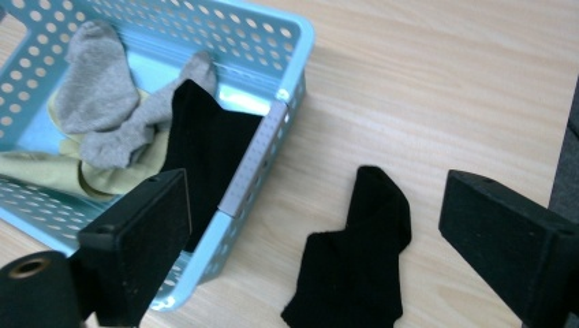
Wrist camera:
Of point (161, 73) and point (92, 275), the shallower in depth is point (92, 275).
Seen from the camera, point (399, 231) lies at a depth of 9.1in.
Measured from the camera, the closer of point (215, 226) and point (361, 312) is point (215, 226).
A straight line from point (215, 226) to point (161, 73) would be 8.2in long.
